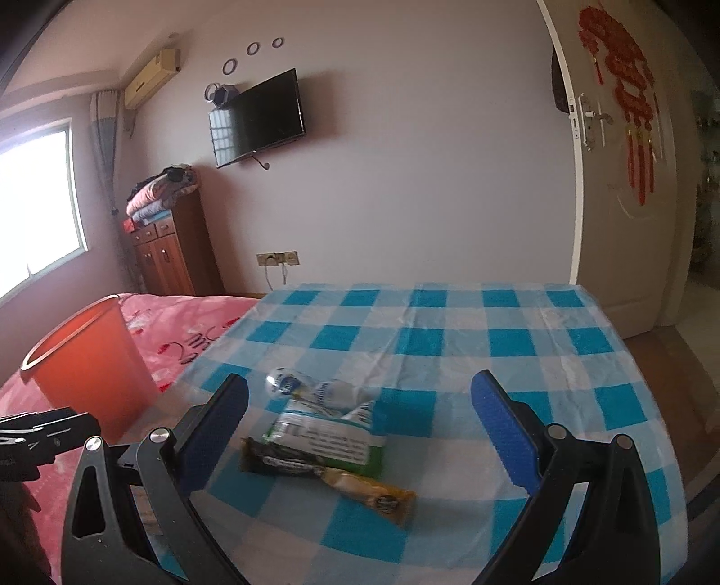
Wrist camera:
Question: Where along the depth axis is point column 128, row 329, counting from the camera?
[a] 0.30 m
[b] 0.58 m
[c] 2.09 m
[d] 1.10 m
Answer: a

Question: point column 430, row 188 further from lens than point column 213, row 232
[a] No
[b] Yes
Answer: a

Question: Tell which is farther away: point column 245, row 272 or point column 290, row 163.
[a] point column 290, row 163
[b] point column 245, row 272
Answer: b

Question: Any idea how far point column 128, row 329 is from point column 430, row 188?
[a] 1.96 m
[b] 1.35 m
Answer: b

